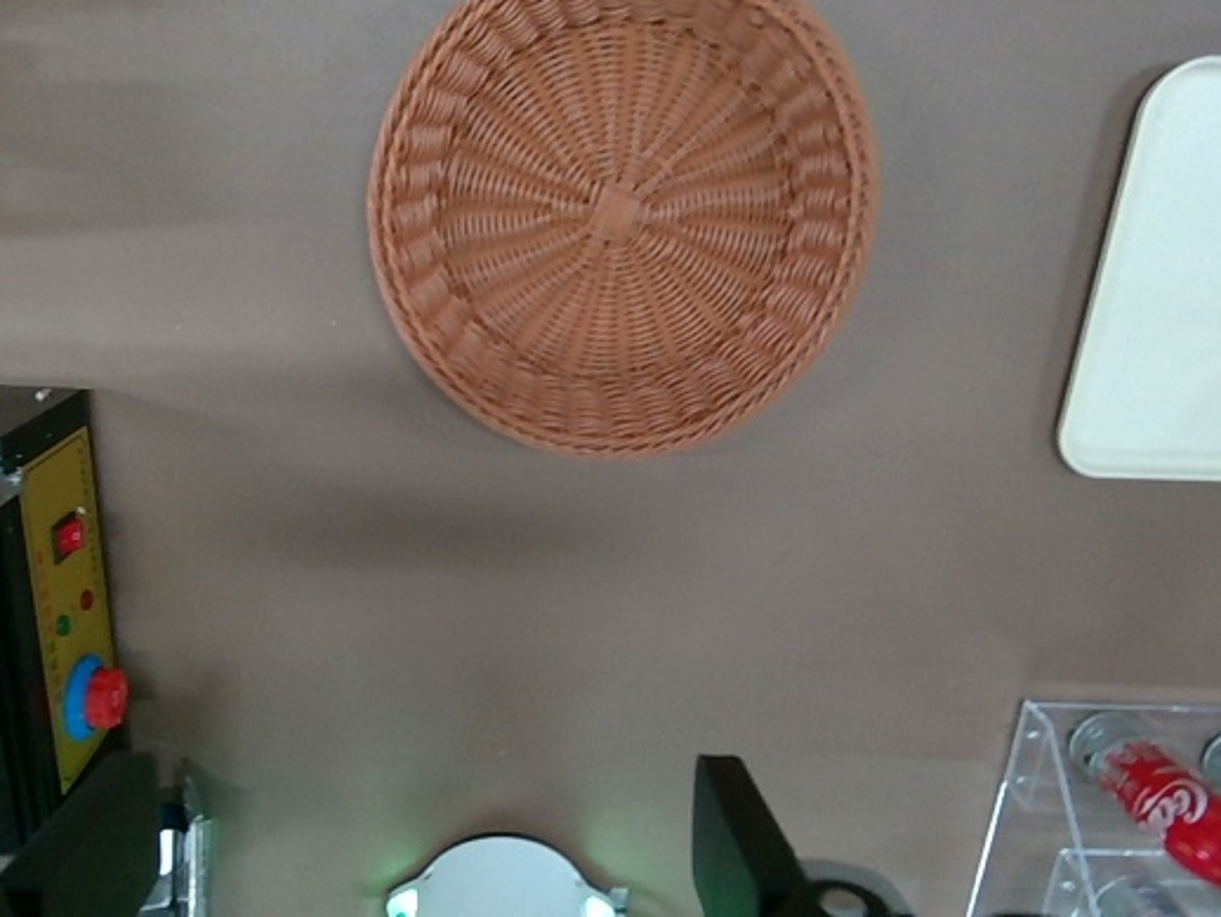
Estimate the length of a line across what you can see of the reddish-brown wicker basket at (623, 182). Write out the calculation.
True size ≈ 28.9 cm
Edge pixels: (401, 85), (846, 307)
Apparent size = √((846 - 401)² + (307 - 85)²) = 497 px
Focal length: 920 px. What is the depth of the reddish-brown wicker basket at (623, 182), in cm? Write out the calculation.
Depth = focal length × true size / apparent size = 920 × 28.9 / 497 = 53.5 cm
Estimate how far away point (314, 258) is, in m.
0.596
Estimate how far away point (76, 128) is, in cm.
57.1
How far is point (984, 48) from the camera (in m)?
0.550
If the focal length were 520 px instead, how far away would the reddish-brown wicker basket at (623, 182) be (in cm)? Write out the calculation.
Depth = focal length × true size / apparent size = 520 × 28.9 / 497 = 30.2 cm
